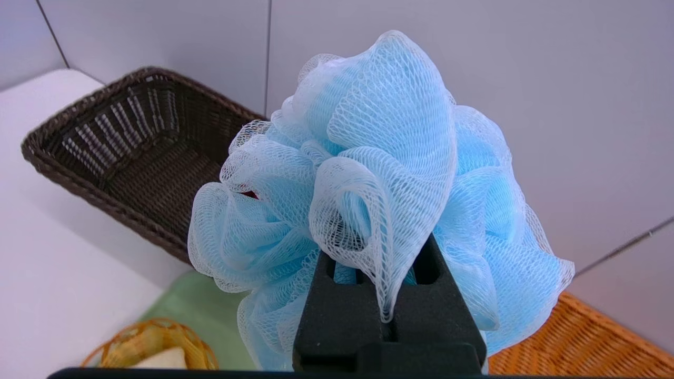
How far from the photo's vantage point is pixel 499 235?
0.108 meters

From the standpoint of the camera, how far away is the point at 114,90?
41.0cm

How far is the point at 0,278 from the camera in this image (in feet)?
1.165

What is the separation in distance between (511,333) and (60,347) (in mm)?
408

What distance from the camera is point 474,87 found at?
0.951 feet

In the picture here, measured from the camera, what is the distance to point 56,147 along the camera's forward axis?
0.370 meters

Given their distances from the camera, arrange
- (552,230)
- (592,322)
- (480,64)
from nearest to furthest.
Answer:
1. (480,64)
2. (552,230)
3. (592,322)

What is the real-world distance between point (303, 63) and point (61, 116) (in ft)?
0.907

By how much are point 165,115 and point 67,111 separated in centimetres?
12.0

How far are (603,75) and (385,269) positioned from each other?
26.3 cm

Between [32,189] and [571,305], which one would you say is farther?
[32,189]

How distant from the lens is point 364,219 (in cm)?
8.0

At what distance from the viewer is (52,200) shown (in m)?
0.419

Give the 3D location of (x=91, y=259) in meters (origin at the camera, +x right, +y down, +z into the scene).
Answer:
(-0.282, 0.077, 0.385)

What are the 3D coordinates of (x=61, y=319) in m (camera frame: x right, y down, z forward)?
(-0.282, 0.129, 0.343)

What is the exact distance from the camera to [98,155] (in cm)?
42.2

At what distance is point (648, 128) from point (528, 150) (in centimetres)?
8.0

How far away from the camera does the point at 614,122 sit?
10.12 inches

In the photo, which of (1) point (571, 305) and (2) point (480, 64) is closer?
(2) point (480, 64)

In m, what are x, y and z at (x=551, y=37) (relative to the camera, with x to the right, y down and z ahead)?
(0.151, -0.110, 0.241)

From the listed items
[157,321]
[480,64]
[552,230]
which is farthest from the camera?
[552,230]

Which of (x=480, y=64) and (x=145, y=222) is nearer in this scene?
(x=480, y=64)

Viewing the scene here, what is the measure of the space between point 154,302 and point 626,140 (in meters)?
0.466
